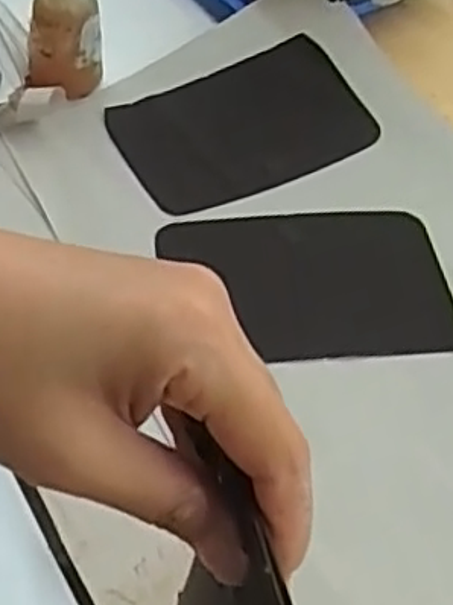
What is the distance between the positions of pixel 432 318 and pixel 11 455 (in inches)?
19.78

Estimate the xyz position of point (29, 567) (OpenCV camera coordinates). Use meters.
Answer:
(-0.117, 0.157, 0.542)

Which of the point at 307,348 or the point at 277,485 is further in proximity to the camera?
the point at 307,348

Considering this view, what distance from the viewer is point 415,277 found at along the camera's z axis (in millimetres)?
697

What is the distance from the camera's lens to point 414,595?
1.840 feet

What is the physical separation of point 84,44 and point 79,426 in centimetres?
59.8

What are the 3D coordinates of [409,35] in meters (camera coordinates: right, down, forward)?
(0.178, -0.259, 0.850)

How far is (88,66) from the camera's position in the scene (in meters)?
0.770

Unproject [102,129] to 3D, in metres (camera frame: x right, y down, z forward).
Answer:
(-0.111, -0.155, 0.788)

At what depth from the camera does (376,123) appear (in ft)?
2.564

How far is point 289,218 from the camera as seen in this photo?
723mm

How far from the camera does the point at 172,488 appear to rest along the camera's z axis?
0.226m

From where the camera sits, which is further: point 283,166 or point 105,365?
point 283,166

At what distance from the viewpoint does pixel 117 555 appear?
0.564 metres

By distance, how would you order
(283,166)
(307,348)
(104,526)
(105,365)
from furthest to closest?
(283,166), (307,348), (104,526), (105,365)

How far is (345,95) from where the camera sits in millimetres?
789

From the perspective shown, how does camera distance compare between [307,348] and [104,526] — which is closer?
[104,526]

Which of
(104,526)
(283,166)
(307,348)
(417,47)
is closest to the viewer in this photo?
(104,526)

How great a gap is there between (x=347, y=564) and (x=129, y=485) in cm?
38.1

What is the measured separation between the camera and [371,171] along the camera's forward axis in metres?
0.753

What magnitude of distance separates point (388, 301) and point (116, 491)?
19.12 inches

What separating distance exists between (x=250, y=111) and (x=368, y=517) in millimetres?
371
